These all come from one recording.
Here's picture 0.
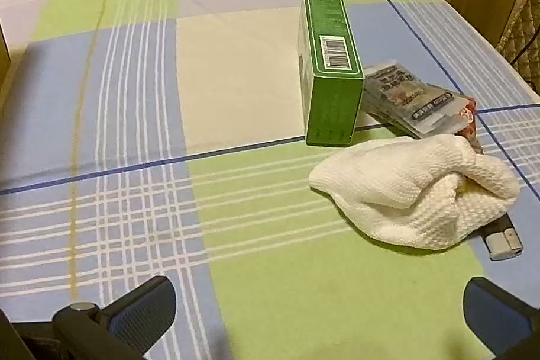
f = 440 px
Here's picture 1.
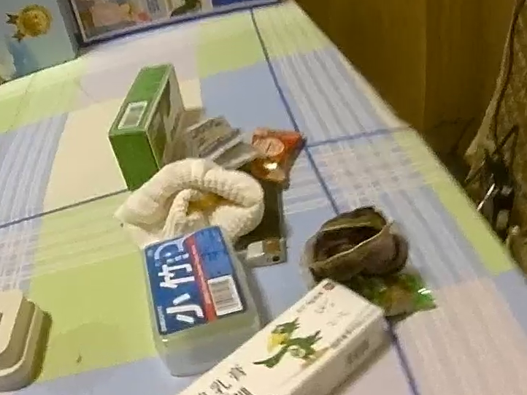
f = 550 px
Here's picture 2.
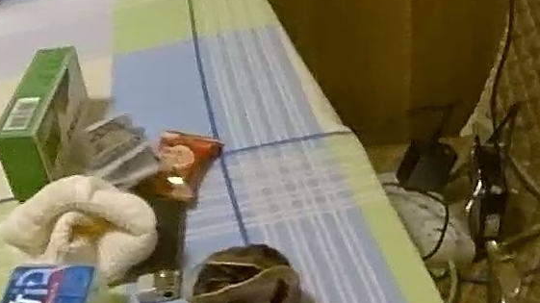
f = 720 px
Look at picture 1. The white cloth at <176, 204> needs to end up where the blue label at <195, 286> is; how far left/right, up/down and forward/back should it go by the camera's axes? Right 0.015 m, down 0.051 m, back 0.042 m.
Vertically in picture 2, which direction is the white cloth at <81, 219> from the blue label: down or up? Up.
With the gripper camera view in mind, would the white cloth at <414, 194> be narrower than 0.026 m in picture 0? No.
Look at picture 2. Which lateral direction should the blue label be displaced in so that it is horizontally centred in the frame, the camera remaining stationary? Right.
